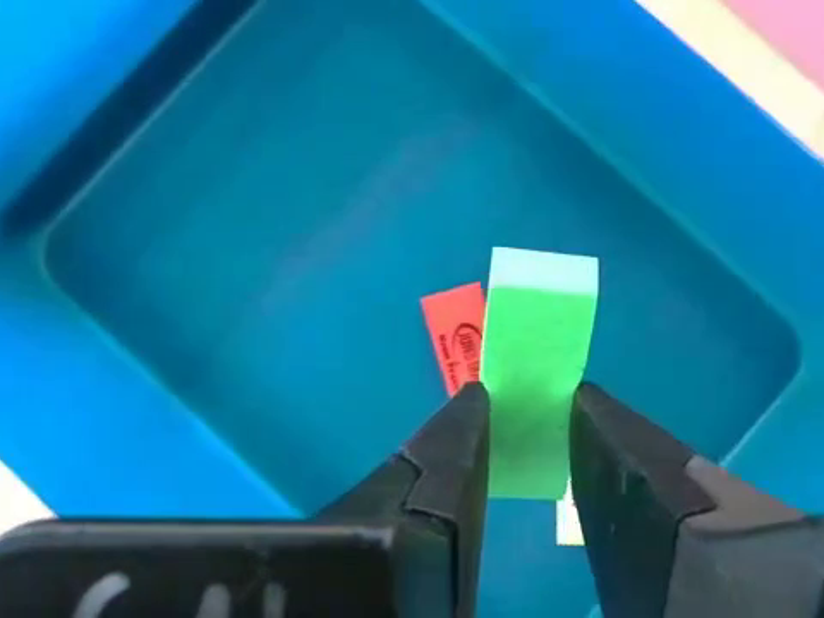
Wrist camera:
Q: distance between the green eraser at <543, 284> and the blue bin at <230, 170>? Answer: ~15.7 centimeters
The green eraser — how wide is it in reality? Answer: I'd estimate 1.7 centimeters.
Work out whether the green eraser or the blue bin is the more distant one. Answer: Probably the blue bin.
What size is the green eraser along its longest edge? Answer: It comes to about 4.4 centimeters.
